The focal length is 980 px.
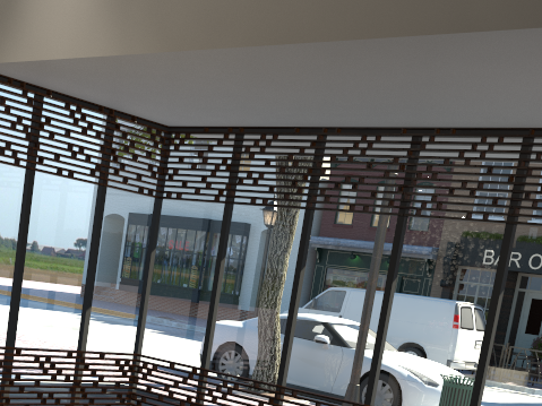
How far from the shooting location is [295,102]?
7.49 meters

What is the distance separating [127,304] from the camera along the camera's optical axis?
9239 mm

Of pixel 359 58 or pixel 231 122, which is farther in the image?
pixel 231 122

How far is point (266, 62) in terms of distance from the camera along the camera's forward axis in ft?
20.8

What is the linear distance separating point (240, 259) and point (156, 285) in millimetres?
1014

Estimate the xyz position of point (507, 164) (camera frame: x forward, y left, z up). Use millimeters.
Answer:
(7470, -1662, 233)

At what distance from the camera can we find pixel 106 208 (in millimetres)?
8973

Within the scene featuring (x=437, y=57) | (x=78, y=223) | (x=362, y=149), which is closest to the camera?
(x=437, y=57)

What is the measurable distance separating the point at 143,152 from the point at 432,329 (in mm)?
3241

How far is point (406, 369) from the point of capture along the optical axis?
763 cm

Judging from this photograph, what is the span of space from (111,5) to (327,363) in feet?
10.7

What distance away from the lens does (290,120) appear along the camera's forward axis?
828cm

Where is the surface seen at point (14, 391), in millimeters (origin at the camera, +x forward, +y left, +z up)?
(8045, 2172, -1555)

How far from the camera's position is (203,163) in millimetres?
9090

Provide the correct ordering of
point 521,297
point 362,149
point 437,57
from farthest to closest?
point 362,149, point 521,297, point 437,57

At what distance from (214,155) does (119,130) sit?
88 centimetres

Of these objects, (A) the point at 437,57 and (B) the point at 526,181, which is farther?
(B) the point at 526,181

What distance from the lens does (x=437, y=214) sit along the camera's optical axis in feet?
25.3

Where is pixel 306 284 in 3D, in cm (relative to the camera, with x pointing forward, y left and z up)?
(831, -30, -67)

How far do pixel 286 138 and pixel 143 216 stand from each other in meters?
1.61

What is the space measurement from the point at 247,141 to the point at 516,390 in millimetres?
3258

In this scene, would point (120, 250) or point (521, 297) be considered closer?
point (521, 297)

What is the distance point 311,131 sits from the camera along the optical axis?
27.9 ft
